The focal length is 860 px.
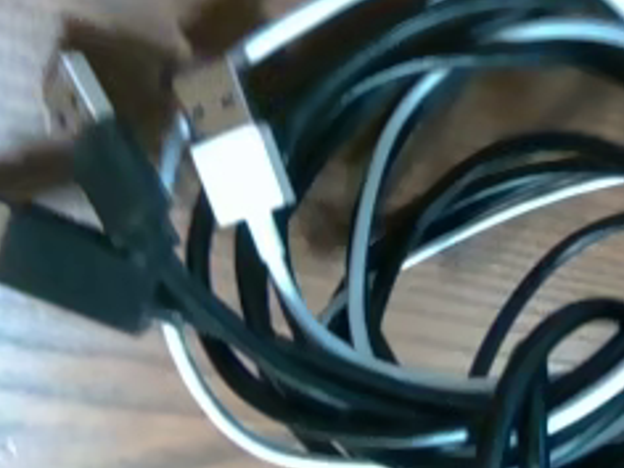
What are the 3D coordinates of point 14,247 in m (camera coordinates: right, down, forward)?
(-0.049, 0.003, 0.156)

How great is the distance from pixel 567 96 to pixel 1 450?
0.150 metres

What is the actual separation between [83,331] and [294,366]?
57 mm

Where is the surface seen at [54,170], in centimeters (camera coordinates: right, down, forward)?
(-4.5, -1.1, 16.6)

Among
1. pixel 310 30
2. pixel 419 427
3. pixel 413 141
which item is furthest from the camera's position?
pixel 413 141

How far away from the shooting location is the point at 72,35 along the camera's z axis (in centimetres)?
15.5

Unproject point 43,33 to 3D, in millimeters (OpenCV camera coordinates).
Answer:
(-43, -33, 153)

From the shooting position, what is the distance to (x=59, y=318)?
0.183m

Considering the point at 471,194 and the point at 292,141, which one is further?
the point at 471,194

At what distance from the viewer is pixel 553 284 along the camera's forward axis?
0.775 ft

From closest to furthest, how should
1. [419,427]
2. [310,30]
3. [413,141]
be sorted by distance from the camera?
[419,427] < [310,30] < [413,141]

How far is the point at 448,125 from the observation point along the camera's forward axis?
0.636 ft

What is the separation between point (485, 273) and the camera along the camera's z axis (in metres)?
0.224

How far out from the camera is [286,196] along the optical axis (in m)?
0.152

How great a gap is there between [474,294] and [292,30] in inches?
3.90

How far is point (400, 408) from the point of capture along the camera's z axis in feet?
0.482

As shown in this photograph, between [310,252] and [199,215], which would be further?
[310,252]

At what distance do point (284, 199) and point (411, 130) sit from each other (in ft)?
0.118

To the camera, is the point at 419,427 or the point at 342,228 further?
the point at 342,228

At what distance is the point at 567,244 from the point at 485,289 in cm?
2.5

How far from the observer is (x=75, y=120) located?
0.506 ft

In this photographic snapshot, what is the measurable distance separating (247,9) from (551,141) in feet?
0.259

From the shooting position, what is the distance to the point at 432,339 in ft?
0.752
